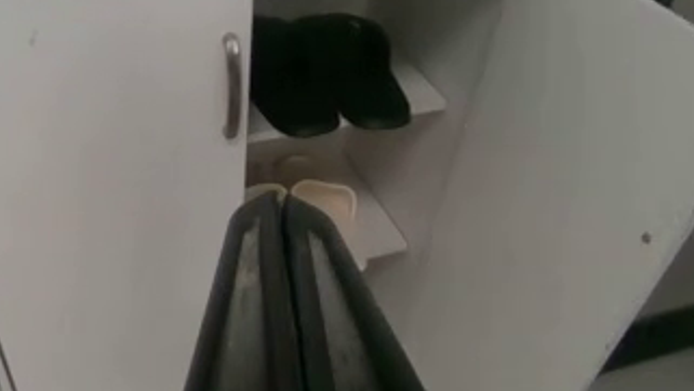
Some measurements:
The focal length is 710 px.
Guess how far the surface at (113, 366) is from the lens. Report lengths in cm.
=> about 73.0 cm
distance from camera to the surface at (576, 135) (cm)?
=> about 65.0 cm
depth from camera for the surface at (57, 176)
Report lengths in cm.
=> about 54.1 cm
